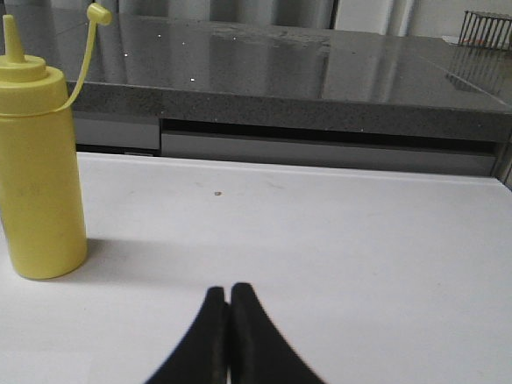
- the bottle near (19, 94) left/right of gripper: left
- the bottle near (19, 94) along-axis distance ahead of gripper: 0.19 m
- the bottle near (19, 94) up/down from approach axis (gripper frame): 0.04 m up
